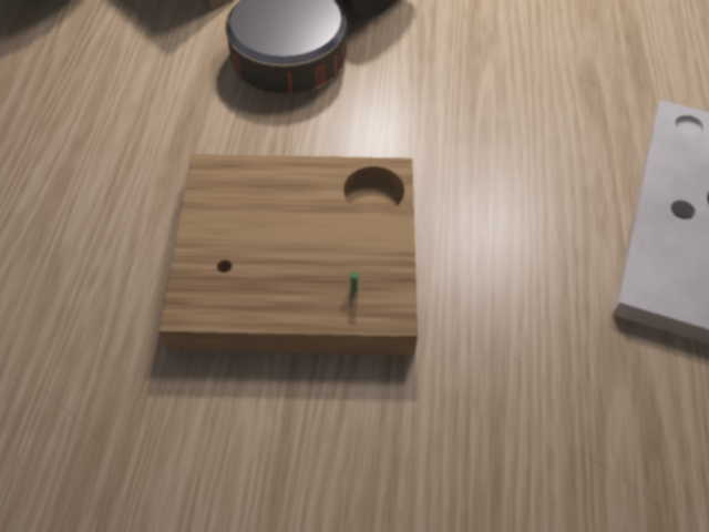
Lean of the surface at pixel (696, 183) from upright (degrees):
90°
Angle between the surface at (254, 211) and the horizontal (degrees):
0°
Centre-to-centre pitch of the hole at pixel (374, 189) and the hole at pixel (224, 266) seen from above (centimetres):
10 cm
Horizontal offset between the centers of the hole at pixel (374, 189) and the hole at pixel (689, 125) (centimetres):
22 cm
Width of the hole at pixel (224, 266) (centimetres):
1 cm
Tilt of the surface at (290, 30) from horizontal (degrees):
0°
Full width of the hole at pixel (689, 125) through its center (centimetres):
2 cm
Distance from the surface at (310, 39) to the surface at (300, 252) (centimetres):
17 cm
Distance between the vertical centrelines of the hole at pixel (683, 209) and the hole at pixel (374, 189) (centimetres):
19 cm
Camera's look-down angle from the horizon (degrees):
57°
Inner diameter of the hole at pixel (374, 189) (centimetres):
4 cm
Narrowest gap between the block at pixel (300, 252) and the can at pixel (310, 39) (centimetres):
7 cm
